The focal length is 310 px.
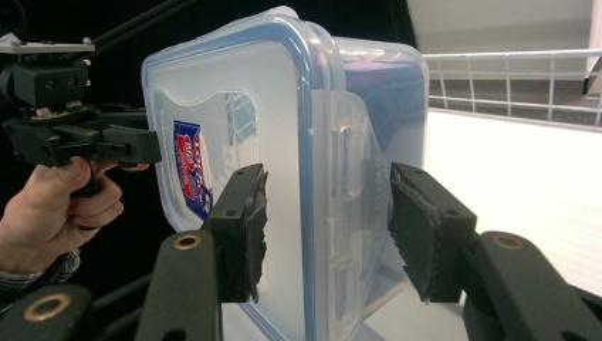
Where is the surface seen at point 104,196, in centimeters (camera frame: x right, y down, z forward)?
(-18.2, 2.5, 28.4)

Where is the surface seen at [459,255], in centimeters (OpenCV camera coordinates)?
(3.6, 1.9, 7.0)

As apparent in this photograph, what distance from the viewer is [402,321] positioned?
333 mm

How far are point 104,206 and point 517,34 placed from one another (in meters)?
1.689

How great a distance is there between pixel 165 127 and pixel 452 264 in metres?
0.226

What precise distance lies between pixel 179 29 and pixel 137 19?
5.45 inches

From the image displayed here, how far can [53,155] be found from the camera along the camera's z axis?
209 mm

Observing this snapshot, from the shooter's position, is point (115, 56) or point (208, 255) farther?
point (115, 56)

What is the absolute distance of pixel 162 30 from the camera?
1.049m

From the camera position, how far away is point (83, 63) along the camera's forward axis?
10.71 inches

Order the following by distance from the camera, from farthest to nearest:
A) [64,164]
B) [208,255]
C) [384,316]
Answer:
[384,316]
[64,164]
[208,255]

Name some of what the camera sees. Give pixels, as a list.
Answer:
- box (284,155)

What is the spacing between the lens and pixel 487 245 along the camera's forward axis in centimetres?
6.3

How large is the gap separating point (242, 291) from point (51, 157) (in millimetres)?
215

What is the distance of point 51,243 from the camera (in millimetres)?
274

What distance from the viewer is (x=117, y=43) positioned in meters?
0.975

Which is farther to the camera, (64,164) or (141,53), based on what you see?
(141,53)

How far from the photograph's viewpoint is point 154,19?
101.9cm
